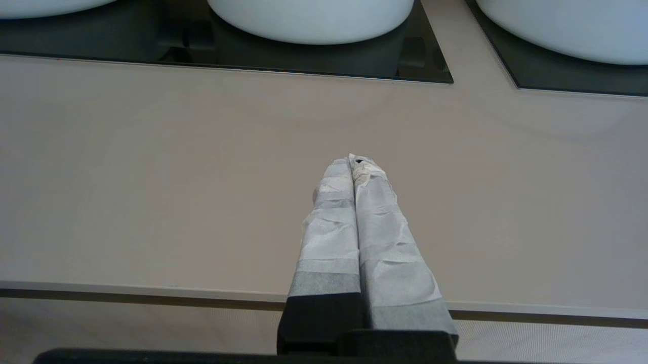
distance camera the point at (37,156) The estimated depth of the point at (37,156) from the camera is 0.290 metres.
Need the closer of the point at (603,66) and the point at (19,271) to the camera. In the comparison between the point at (603,66) and the point at (19,271), the closer to the camera is the point at (19,271).
Tell me the distance from the viewpoint to the point at (558,132). The point at (558,132) lies at roughly 0.346 metres from the camera.
If you stretched a string from the point at (558,132) straight to the point at (540,144), how long would it be? In the real scene, the point at (558,132) and the point at (540,144) are separated by 0.035 metres, point to point.
From the point at (603,66), how far is the point at (137,228)? The real-world distance between the point at (603,66) and the point at (137,228) is approximately 0.574 metres.
distance from camera to the point at (137,228)? The estimated depth of the point at (137,228) from the camera is 0.250 metres.
Estimate depth: the point at (326,29). By my estimate, the point at (326,29) is 0.404 metres from the camera.
How far does the camera sit from the point at (540,144)? The camera is separated from the point at (540,144) by 0.332 metres.
